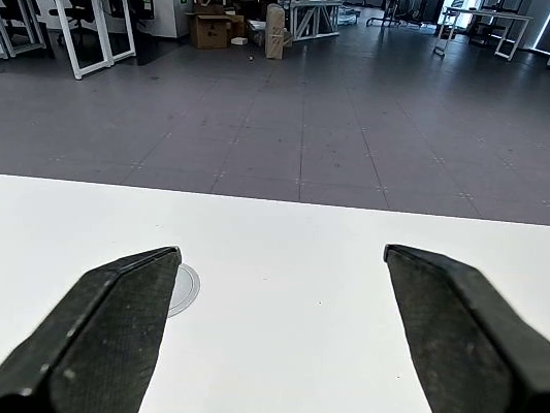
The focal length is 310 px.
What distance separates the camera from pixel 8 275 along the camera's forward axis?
245 mm

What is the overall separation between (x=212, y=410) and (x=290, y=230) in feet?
0.56

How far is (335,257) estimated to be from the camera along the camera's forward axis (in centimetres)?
27.7

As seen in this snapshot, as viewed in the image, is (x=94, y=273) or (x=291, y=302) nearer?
(x=94, y=273)

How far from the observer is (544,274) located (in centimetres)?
27.2

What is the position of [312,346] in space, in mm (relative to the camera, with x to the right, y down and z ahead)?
(25, 95, 204)

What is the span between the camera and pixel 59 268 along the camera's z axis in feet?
0.83

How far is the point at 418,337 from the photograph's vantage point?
77 millimetres

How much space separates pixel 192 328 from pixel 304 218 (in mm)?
158

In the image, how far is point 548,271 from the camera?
276 mm

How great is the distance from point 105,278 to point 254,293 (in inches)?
7.10

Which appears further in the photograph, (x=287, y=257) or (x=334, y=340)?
(x=287, y=257)

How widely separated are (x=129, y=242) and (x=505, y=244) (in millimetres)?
359

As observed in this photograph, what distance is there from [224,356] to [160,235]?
5.40 inches

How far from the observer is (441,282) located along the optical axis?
2.65 inches

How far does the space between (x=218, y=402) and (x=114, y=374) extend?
0.13 m

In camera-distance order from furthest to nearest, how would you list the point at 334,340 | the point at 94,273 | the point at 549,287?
the point at 549,287
the point at 334,340
the point at 94,273

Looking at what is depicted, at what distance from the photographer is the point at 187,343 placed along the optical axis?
0.665 ft

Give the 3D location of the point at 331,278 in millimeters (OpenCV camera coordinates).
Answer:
(48, 60, 256)

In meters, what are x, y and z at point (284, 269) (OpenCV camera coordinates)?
(0.008, 0.054, 0.262)

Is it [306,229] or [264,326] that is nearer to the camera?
[264,326]

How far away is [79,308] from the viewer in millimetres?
60

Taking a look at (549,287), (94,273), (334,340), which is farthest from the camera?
(549,287)
